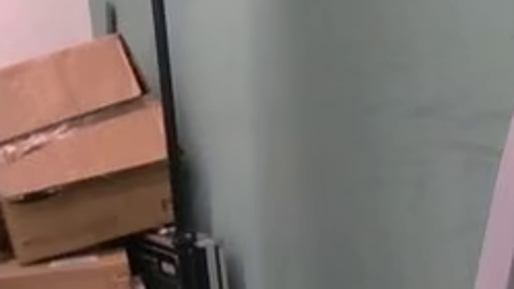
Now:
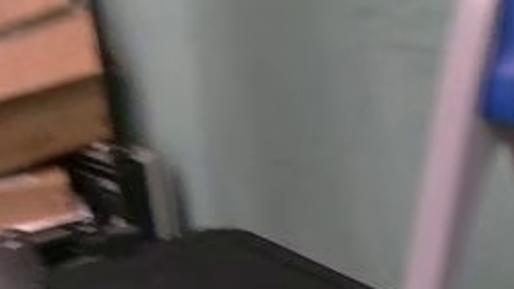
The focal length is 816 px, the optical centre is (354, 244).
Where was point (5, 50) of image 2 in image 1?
[79, 137]
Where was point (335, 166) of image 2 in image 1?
[389, 258]
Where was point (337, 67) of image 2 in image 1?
[395, 162]
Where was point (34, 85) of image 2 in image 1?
[103, 170]
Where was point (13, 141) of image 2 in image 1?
[80, 222]
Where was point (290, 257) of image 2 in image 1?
out of view
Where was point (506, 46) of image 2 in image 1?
out of view
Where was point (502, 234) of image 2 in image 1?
out of view
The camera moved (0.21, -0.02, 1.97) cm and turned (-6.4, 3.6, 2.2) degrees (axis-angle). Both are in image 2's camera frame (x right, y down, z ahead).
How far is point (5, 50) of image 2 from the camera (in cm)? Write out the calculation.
Same point in image 1: (79, 137)
Lens distortion: small
Corrected for the turn = (79, 137) rotated by (6.4, -3.6, -2.2) degrees = (8, 51)
Shift in x = 8 − 5 = 3 px, too small to triangulate
Estimated depth ≈ 168.6 cm
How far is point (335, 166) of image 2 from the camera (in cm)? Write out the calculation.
Same point in image 1: (389, 258)
Lens distortion: small
Corrected for the turn = (389, 258) rotated by (6.4, -3.6, -2.2) degrees = (336, 166)
Shift in x = 336 − 335 = 1 px, too small to triangulate
Estimated depth ≈ 122.0 cm
